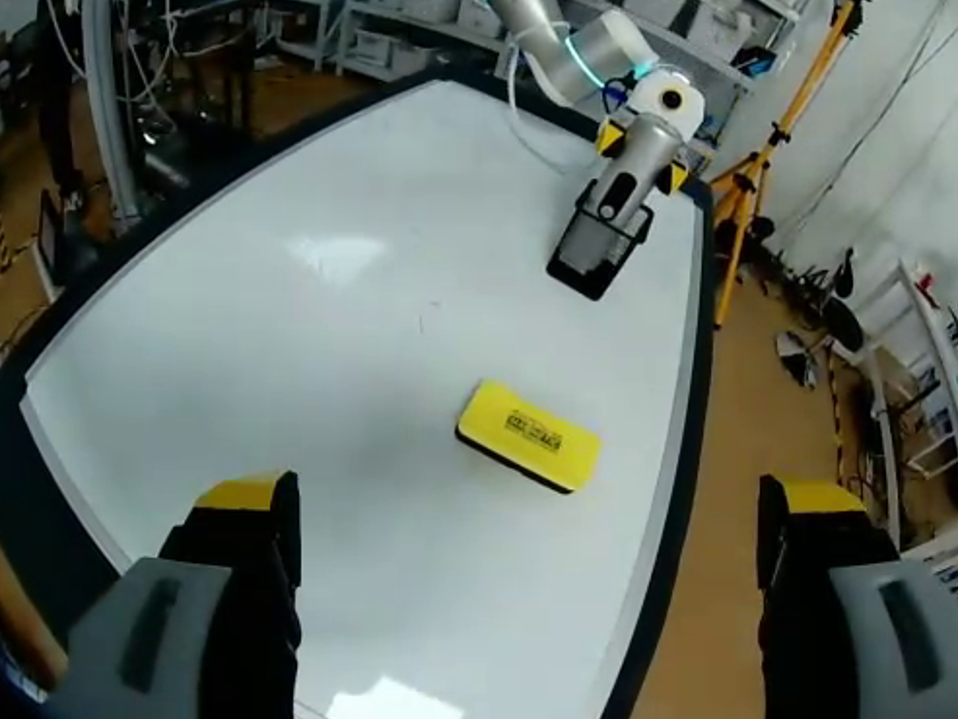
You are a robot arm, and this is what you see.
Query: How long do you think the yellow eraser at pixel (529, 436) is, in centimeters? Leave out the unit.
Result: 11.1
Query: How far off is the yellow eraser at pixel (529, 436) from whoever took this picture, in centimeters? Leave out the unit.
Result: 30.5
